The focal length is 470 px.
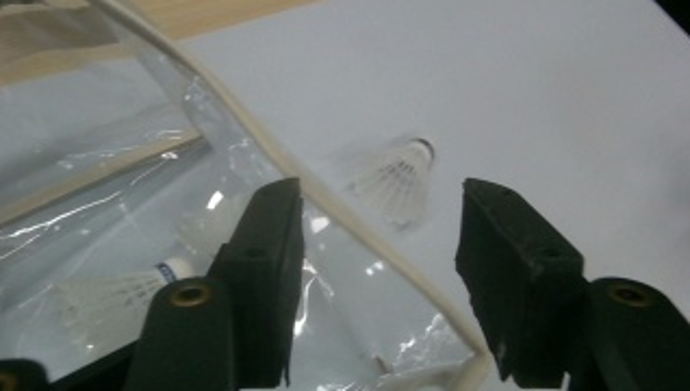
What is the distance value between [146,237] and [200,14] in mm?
233

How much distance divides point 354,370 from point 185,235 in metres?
0.15

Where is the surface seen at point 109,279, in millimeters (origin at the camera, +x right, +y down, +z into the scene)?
(-157, 56, 310)

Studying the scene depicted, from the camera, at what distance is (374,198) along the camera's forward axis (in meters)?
0.39

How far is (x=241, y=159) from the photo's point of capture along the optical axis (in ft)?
1.20

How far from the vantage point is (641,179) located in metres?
0.47

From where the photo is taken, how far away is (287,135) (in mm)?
389

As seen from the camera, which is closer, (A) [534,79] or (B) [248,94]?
(B) [248,94]

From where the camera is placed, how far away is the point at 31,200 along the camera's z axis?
318 mm

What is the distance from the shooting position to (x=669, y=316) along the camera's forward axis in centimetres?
6.5

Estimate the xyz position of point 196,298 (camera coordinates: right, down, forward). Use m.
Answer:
(-0.023, 0.016, 0.071)

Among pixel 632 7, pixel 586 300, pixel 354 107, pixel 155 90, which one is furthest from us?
pixel 632 7

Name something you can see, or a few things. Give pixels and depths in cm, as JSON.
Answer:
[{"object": "bag", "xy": [40, 146], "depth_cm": 33.3}]

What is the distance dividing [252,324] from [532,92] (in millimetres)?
472

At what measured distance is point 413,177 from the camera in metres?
0.40

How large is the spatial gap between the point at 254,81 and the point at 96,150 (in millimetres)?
138

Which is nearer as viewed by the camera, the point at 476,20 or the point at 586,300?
the point at 586,300

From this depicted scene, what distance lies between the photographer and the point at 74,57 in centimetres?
36.9
